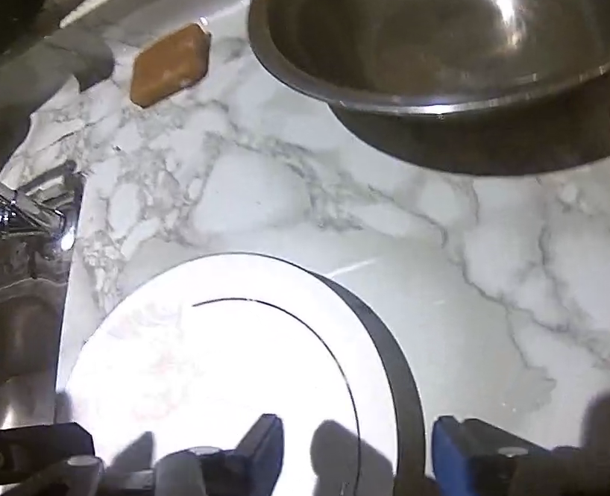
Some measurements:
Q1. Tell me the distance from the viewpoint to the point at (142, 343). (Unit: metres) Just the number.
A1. 0.237

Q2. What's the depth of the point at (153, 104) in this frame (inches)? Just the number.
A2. 12.5

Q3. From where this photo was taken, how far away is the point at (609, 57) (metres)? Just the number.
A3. 0.146

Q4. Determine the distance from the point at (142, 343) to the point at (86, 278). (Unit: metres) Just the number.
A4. 0.062

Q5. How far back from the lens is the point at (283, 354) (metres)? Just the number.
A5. 0.205

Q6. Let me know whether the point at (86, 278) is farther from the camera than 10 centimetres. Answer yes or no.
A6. yes

